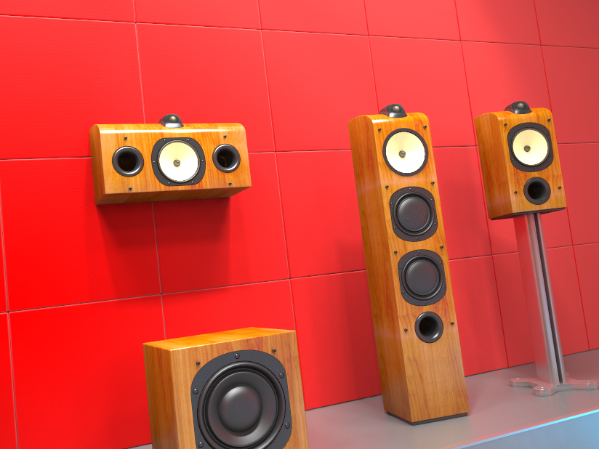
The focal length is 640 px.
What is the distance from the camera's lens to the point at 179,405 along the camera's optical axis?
5.40 ft

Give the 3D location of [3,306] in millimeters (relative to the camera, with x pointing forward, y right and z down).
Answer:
(2052, -950, 265)

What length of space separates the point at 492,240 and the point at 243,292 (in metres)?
1.22

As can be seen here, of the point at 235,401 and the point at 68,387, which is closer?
the point at 235,401

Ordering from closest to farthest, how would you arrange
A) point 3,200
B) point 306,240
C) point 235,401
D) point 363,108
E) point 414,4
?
point 235,401 < point 3,200 < point 306,240 < point 363,108 < point 414,4

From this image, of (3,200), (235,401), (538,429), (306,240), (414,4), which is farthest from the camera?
(414,4)

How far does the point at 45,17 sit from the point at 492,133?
1663mm

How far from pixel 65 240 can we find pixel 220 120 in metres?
0.72

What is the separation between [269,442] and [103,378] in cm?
72

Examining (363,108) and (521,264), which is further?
(363,108)

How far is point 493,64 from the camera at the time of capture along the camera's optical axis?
306 centimetres

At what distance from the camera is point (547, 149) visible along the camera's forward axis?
2.35 m

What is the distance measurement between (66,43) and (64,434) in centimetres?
132

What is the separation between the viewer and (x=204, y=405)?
1680 mm

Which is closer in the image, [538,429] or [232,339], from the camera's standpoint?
[232,339]

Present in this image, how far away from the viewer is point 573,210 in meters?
3.16

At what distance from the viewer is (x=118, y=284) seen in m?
2.21

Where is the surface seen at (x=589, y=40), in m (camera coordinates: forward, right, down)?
(3.36, 1.51, -0.96)

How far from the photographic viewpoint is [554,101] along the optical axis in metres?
3.20

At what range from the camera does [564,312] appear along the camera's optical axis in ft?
10.0

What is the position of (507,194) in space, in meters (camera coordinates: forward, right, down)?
(2.35, 0.75, -0.11)

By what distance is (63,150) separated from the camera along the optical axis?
219 cm

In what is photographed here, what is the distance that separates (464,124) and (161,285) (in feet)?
5.10
